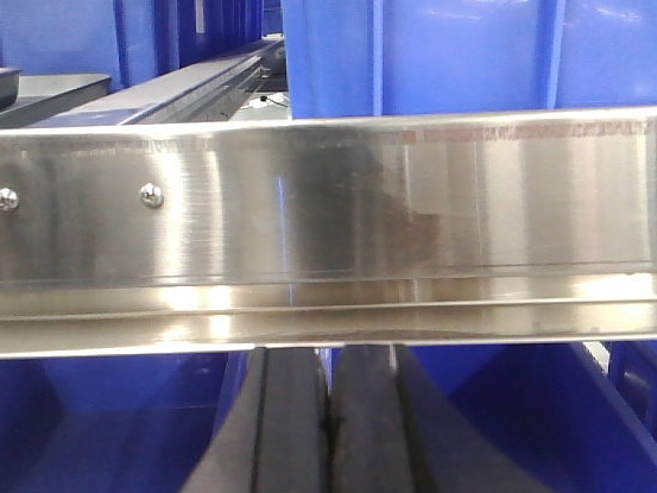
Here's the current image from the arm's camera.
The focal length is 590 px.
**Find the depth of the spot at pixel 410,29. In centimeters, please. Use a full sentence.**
In camera coordinates, the spot at pixel 410,29 has a depth of 23.9 cm.

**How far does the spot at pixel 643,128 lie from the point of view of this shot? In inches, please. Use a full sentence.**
The spot at pixel 643,128 lies at roughly 8.9 in from the camera.

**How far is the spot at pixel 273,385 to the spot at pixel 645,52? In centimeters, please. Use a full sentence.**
The distance of the spot at pixel 273,385 from the spot at pixel 645,52 is about 22.6 cm.

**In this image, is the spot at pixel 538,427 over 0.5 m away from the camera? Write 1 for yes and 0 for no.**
1

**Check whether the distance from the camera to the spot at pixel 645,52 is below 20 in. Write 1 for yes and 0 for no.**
1

